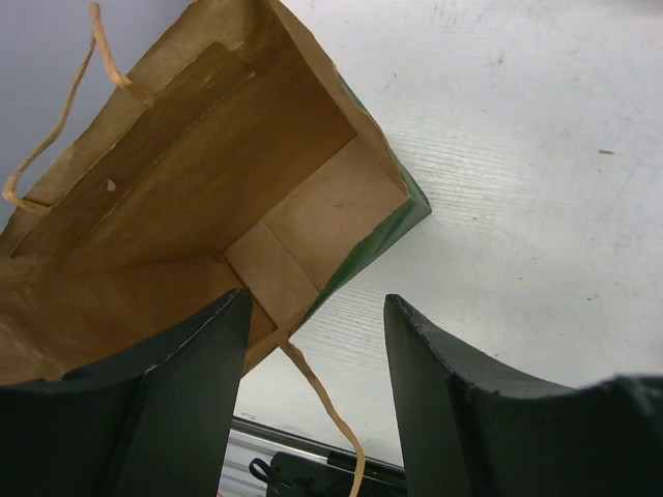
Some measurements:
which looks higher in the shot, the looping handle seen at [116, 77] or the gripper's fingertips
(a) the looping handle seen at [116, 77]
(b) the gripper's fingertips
a

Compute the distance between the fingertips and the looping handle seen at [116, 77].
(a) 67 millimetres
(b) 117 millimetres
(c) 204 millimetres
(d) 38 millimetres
b

